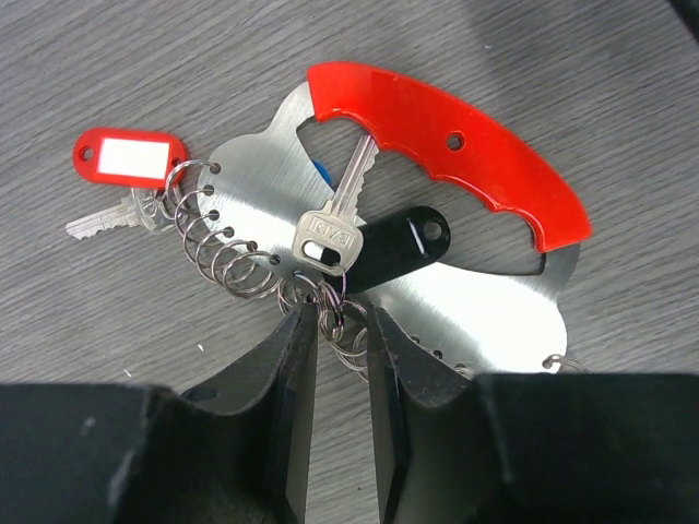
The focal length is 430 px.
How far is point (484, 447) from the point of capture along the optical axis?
0.036 m

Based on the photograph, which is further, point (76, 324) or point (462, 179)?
point (76, 324)

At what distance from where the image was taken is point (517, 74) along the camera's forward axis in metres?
0.154

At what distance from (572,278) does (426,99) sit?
0.085 meters

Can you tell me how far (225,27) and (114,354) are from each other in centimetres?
13.9

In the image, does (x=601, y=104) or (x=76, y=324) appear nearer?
(x=601, y=104)

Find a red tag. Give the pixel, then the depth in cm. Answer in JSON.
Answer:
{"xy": [127, 156], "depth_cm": 16.6}

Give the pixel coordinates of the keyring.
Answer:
(459, 147)

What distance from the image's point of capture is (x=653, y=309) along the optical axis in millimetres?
157

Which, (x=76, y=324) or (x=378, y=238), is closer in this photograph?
(x=378, y=238)

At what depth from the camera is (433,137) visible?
153mm

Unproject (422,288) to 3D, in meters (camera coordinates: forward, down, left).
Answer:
(0.161, 0.009, -0.027)

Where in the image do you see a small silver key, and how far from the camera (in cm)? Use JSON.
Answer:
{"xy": [102, 224], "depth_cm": 17.3}

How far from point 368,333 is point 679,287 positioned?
11.9 centimetres

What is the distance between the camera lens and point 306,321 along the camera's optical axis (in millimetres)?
128

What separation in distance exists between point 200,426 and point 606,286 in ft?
0.523

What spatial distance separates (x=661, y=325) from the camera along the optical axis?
15.7 cm

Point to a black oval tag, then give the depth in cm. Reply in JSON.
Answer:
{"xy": [399, 249], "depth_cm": 15.5}

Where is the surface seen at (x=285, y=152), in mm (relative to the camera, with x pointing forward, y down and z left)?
(162, -42, 25)

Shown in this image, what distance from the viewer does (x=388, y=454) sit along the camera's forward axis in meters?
0.079

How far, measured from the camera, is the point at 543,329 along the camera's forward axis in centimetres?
16.0
